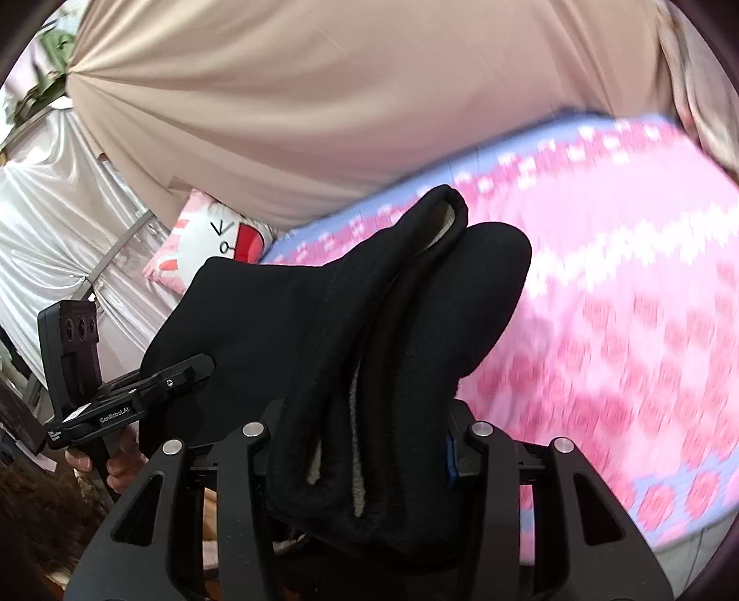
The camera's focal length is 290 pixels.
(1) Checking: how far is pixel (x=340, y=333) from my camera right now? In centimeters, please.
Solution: About 9.7 centimeters
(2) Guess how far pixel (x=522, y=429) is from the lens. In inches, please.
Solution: About 7.5 inches
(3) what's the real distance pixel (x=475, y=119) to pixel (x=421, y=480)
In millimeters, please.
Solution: About 562 millimeters
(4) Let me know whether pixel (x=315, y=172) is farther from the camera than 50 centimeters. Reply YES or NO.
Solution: YES
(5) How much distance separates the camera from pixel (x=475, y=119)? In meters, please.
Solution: About 0.428 meters
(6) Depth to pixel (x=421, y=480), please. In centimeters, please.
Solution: About 7.1 centimeters
